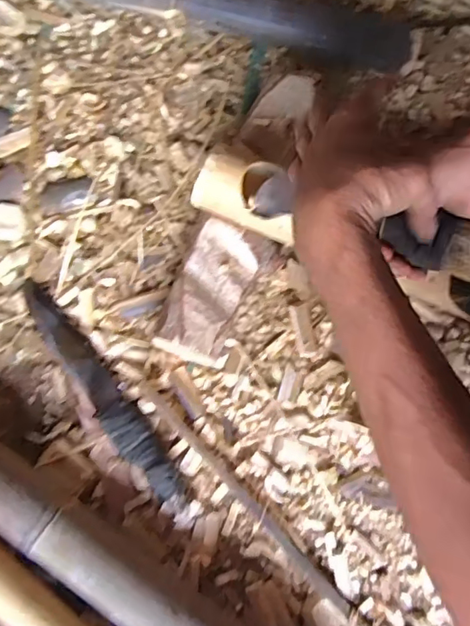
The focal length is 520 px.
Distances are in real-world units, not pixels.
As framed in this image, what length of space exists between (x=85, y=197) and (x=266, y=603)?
1.457 feet

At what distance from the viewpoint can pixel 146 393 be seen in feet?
1.768

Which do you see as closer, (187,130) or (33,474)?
(33,474)

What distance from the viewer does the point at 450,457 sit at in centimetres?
26.6

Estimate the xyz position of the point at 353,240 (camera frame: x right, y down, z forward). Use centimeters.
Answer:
(6.8, -4.3, 29.8)

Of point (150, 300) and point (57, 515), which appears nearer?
point (57, 515)

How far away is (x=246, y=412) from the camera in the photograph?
0.552 meters

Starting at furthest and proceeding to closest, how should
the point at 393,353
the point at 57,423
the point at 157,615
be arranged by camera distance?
the point at 57,423 → the point at 157,615 → the point at 393,353

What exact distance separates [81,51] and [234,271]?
0.325m

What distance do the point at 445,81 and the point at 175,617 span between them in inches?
24.98

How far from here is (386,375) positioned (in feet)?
0.944

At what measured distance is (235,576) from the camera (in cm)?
53.7

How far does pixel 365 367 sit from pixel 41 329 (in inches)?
14.26

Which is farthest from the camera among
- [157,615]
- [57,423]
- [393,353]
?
[57,423]

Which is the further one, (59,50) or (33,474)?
(59,50)

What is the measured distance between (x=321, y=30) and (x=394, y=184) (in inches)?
13.83

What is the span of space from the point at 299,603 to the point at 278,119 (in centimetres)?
48.1

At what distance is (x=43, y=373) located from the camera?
0.544 m

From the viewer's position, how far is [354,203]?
0.993ft

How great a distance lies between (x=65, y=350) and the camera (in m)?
0.533

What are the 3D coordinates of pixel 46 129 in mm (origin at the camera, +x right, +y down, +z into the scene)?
(-213, -209, 564)

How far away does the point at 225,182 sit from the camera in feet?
1.561

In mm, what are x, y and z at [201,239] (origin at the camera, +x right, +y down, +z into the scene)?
(-34, -77, 524)
